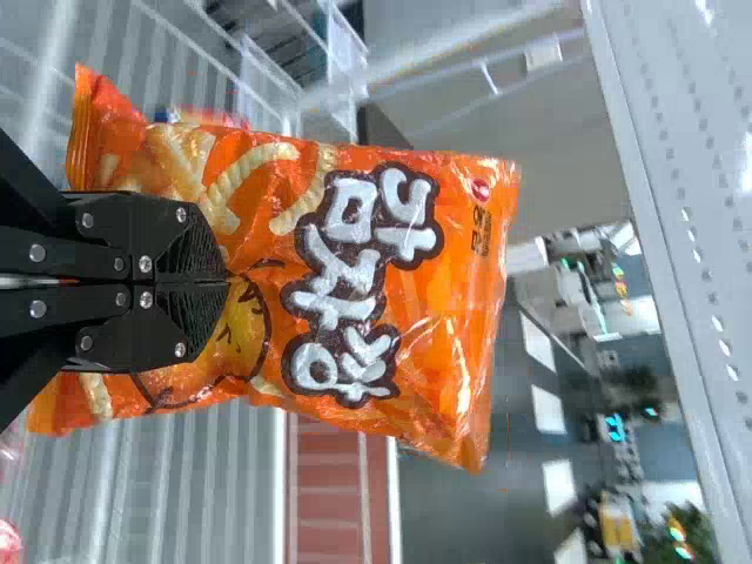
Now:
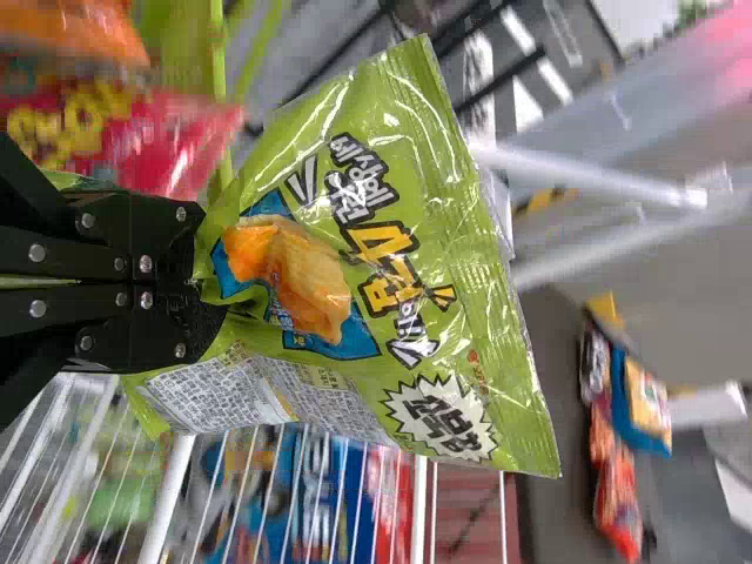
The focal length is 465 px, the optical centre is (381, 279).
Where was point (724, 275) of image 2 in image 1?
[543, 133]
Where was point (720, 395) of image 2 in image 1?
[529, 244]
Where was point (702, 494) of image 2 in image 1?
[508, 335]
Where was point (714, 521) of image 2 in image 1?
[514, 354]
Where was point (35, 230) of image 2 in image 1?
on the gripper
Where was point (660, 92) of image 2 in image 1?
out of view
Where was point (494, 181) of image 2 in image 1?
[347, 30]
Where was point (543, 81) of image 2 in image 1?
out of view
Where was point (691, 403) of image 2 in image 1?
[508, 254]
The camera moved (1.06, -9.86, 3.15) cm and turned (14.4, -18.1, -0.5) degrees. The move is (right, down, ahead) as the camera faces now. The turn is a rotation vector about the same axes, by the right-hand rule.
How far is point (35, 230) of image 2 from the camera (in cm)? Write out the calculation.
Same point in image 1: it moves with the camera, so can't triangulate
Depth by eye ≈ 10.7 cm
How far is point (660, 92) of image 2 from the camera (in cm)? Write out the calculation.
Same point in image 1: out of view, so can't triangulate
Depth by eye ≈ 173.9 cm
